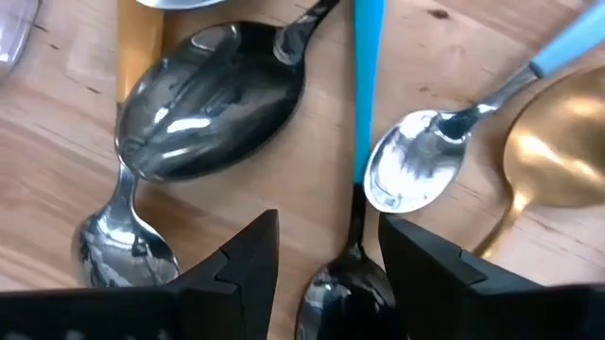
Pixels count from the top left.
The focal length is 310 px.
[request] To push the blue handle near [363, 142] toward the gold spoon near [558, 150], should I put my hand on the left or right side of the blue handle near [363, 142], as seen from the camera?
[reply] left
[request] Should a person facing the camera turn right to look at the gold spoon near [558, 150]?
[reply] no
[request] If the picture were mirrored horizontally, on which side of the blue handle near [363, 142] would the light-blue handle near [571, 44] show up, left or right?
[reply] left
[request] If the gripper moved a little to the right in this view, would it get closer to the light-blue handle near [571, 44]?
[reply] yes
